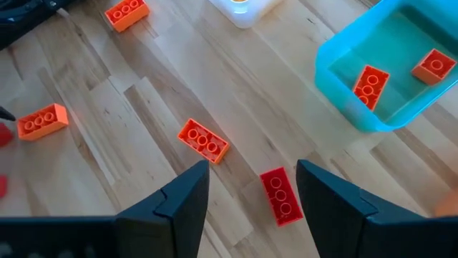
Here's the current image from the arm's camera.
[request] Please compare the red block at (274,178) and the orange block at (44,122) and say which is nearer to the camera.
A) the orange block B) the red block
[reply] B
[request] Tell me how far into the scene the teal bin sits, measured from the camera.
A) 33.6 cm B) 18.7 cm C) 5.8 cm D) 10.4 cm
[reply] A
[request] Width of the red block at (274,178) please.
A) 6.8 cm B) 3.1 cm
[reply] B
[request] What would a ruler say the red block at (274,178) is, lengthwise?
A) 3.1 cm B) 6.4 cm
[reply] B
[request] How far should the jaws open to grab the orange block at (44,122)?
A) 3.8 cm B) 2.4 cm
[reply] A
